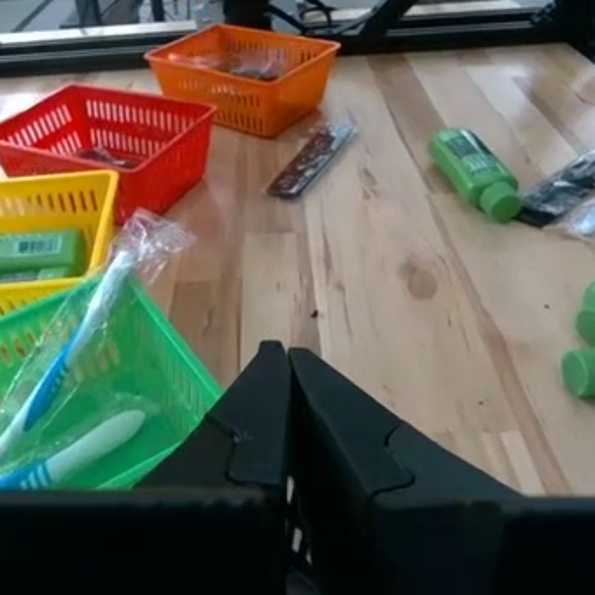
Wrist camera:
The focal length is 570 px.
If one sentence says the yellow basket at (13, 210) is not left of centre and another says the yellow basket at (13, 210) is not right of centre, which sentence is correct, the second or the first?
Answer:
the second
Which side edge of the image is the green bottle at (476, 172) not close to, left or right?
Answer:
left
